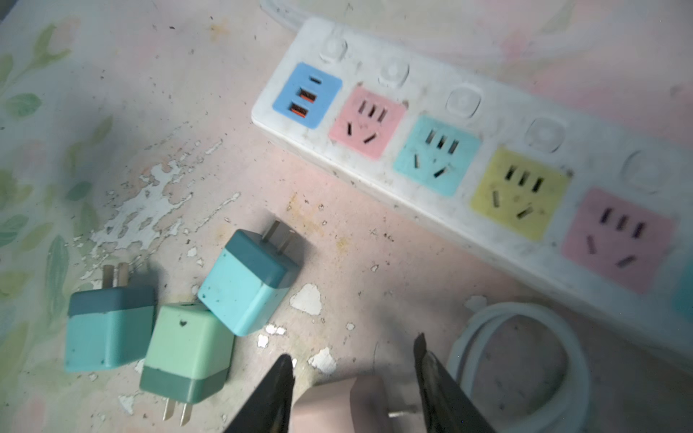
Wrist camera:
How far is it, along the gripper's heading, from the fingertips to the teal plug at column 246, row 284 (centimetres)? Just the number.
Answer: 4.7
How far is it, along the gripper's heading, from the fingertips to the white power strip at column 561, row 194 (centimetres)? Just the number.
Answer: 4.5
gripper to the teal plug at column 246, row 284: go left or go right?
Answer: left
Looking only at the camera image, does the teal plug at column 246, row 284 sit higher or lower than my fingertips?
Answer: higher
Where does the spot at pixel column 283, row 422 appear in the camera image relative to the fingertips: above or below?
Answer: below
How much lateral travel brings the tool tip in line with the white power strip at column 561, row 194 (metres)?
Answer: 0.098 to the right
